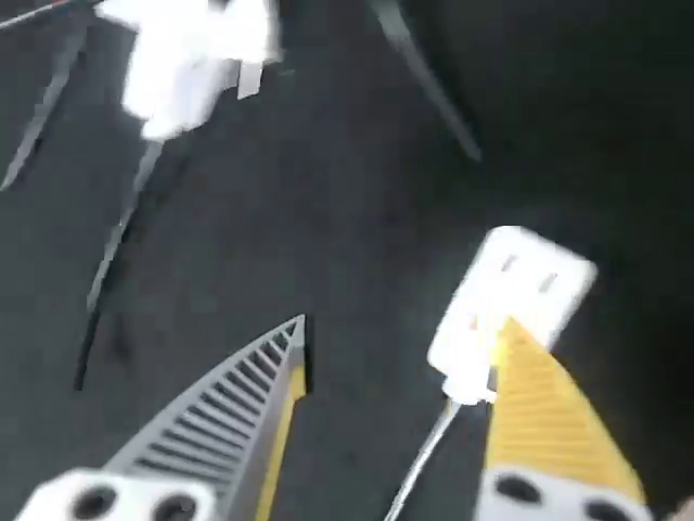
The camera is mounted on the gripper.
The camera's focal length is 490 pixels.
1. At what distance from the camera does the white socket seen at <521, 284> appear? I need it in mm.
156 millimetres
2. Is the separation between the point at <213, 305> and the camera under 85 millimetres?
no
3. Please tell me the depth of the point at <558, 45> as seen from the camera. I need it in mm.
151 millimetres
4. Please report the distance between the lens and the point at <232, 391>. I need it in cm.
9.9 centimetres
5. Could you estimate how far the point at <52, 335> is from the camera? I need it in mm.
253 millimetres
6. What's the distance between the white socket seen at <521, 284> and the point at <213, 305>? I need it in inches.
4.9 inches
